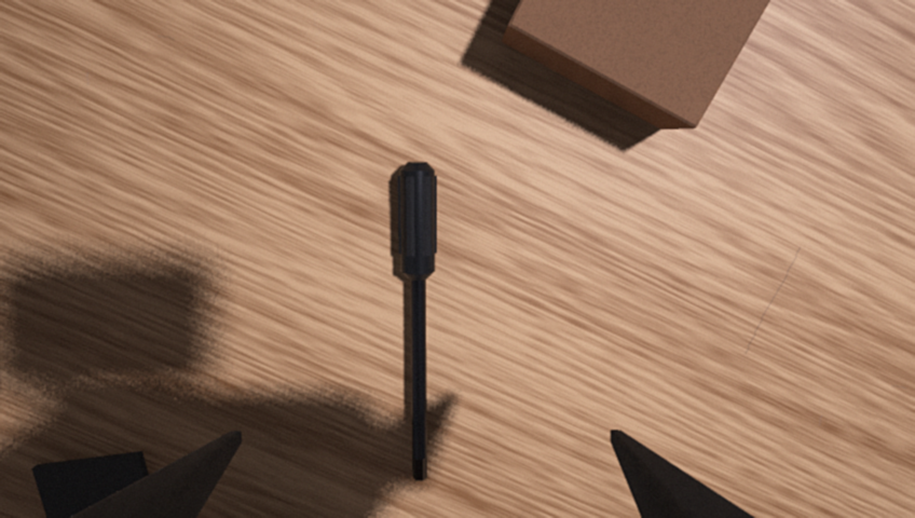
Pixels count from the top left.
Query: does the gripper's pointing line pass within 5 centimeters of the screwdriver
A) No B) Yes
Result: B
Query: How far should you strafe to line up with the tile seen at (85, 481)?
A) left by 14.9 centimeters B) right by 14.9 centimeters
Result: A
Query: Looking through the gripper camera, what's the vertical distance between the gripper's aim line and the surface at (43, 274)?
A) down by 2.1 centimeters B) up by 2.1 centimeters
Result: B
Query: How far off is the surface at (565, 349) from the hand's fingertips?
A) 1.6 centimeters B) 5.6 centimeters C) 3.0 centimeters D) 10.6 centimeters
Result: D
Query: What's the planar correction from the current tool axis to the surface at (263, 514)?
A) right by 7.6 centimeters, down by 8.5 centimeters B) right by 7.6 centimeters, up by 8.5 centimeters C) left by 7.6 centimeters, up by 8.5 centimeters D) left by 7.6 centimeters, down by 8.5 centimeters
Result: D
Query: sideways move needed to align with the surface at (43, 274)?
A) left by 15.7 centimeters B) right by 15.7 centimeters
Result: A
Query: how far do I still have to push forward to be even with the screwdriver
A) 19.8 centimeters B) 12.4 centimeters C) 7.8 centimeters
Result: C
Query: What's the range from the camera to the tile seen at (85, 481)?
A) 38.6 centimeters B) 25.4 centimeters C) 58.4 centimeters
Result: B
